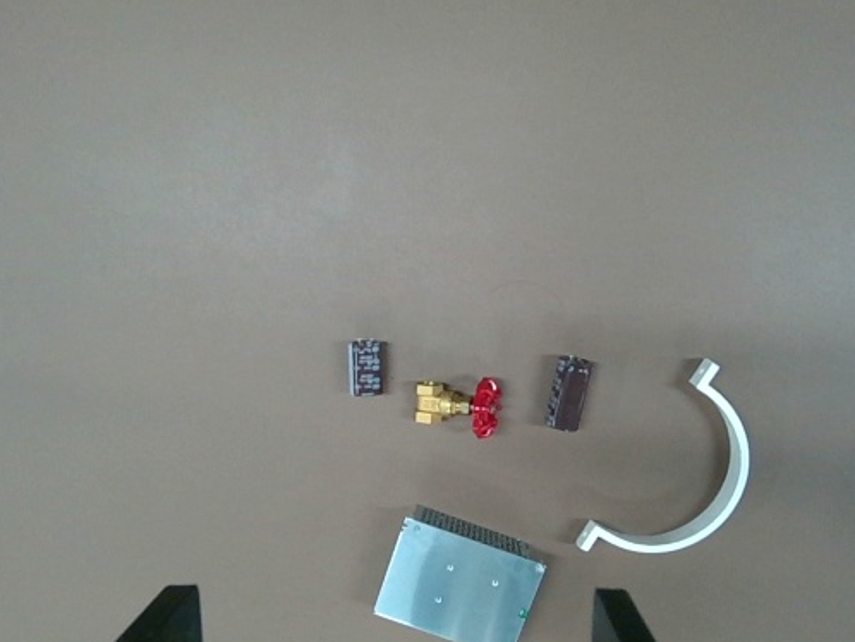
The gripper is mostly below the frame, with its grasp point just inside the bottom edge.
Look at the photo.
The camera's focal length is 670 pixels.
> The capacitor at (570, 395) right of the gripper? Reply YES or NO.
YES
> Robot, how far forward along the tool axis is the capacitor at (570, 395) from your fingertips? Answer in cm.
Something like 41 centimetres.
